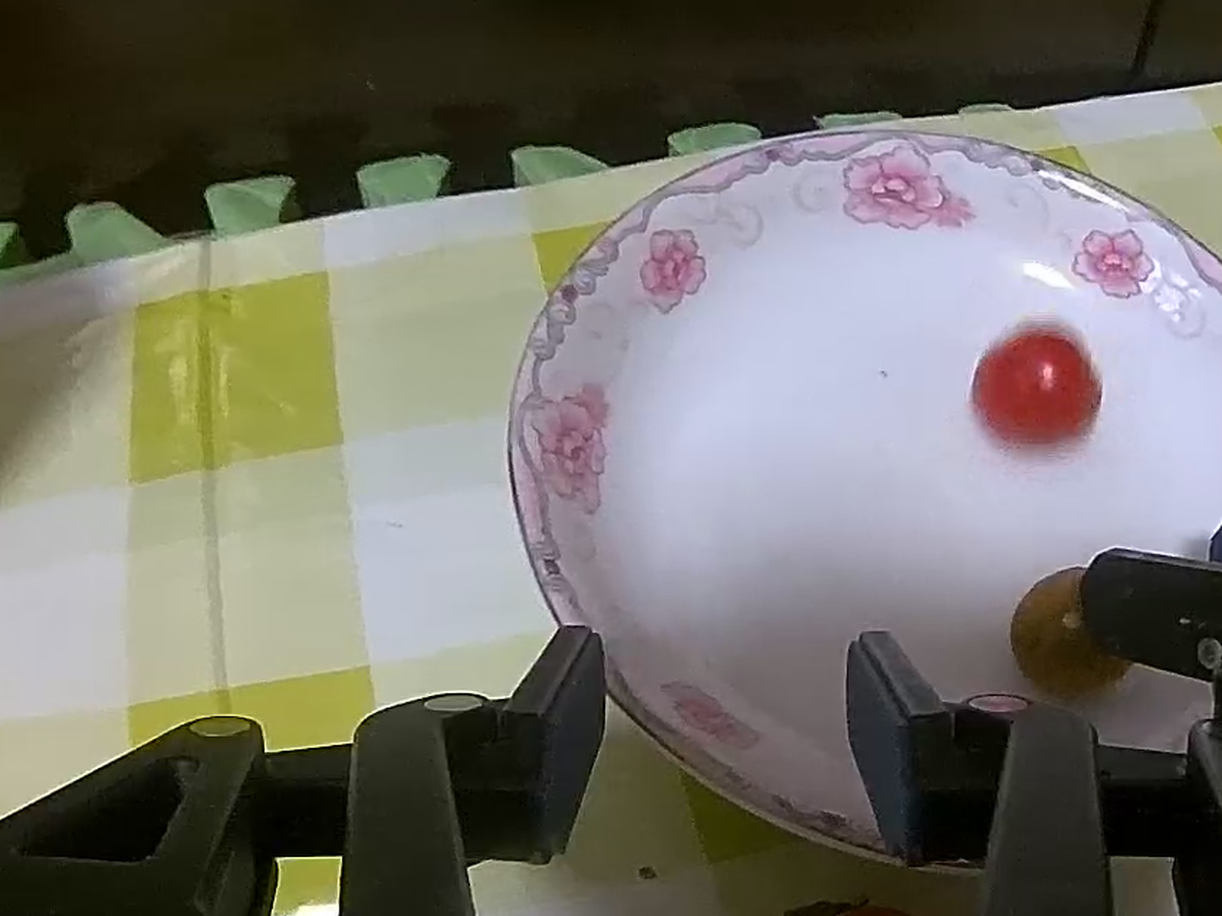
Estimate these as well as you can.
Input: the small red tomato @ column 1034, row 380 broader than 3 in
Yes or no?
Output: no
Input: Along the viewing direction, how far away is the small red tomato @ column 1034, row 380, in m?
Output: I'd estimate 0.241 m.
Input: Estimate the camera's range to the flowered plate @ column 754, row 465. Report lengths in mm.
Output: It's about 239 mm away.
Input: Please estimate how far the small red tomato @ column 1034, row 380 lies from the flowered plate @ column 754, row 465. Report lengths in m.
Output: Roughly 0.067 m.
